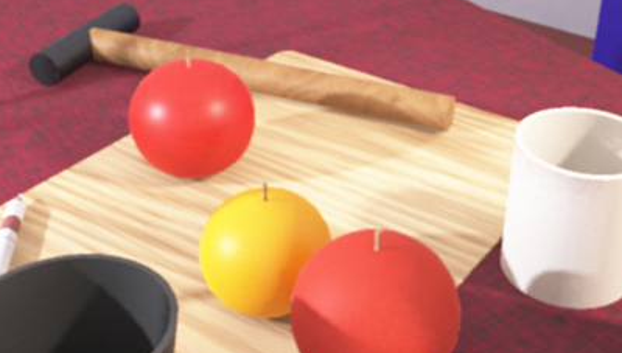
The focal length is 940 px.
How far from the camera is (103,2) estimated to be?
85.8 cm

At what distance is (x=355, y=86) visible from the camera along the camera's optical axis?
2.169ft

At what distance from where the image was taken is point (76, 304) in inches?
15.98

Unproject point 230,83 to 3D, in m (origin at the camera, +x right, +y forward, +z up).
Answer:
(-0.049, 0.576, 0.057)

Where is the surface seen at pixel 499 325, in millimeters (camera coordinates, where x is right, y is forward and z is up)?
(98, 486, -77)

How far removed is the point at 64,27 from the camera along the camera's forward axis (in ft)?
2.657

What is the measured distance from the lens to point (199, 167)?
0.574 meters

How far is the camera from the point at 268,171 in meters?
0.610

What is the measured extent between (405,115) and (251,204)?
213 mm

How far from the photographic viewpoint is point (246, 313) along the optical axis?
1.551 feet

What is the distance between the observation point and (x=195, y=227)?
55.8 centimetres

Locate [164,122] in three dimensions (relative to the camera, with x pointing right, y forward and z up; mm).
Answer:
(-87, 560, 32)

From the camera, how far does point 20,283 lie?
392mm
